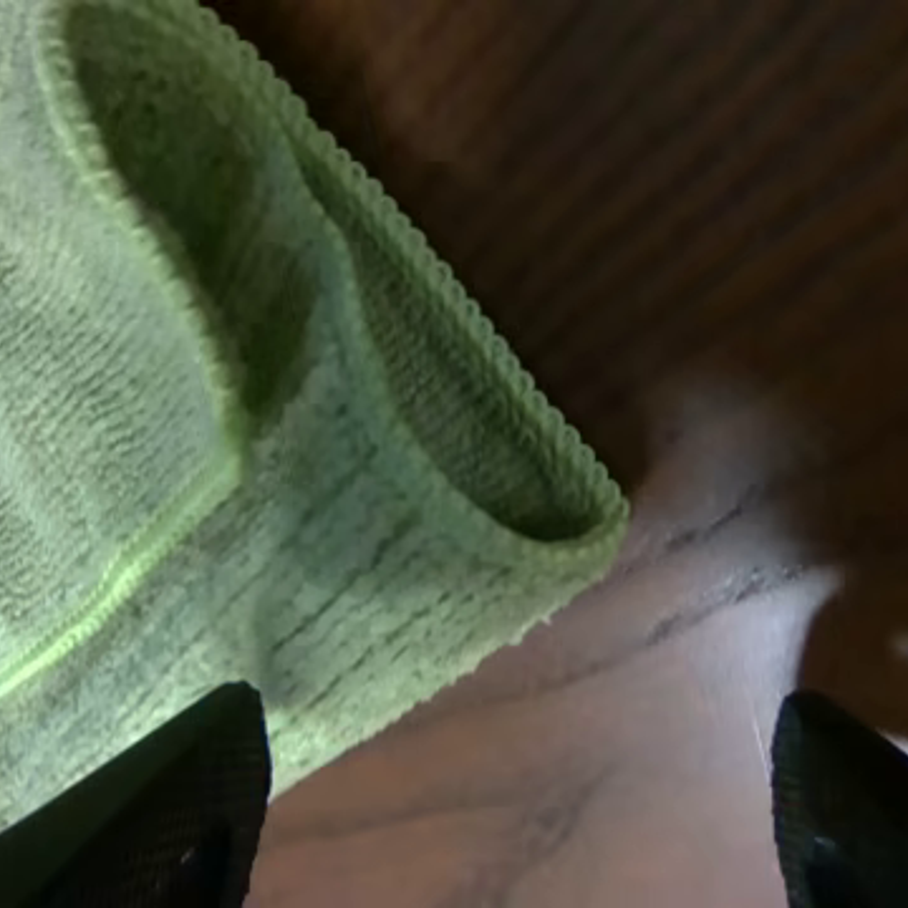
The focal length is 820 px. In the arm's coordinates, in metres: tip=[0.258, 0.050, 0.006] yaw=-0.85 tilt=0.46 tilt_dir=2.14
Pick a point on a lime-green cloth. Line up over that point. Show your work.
Lime-green cloth: at (172, 462)
Going straight down, the gripper lands at: (579, 659)
Error right in the picture: about -0.053 m
Error up in the picture: about 0.025 m
Picture right, in the arm's axes = (cos(yaw), sin(yaw)) = (cos(-0.85), sin(-0.85)) = (0.660, -0.751)
Picture up, in the arm's axes = (-sin(yaw), cos(yaw)) = (0.751, 0.660)
Move = error right * picture right + error up * picture up = -0.053 * (0.660, -0.751) + 0.025 * (0.751, 0.660) = (-0.016, 0.056) m
Goal = tip + move = (0.258, 0.050) + (-0.016, 0.056) = (0.242, 0.106) m
Length of the move = sqrt((-0.016)^2 + 0.056^2) = 0.058 m
Lined up before moving (within 0.02 m)? 0.058 >= 0.02, so no
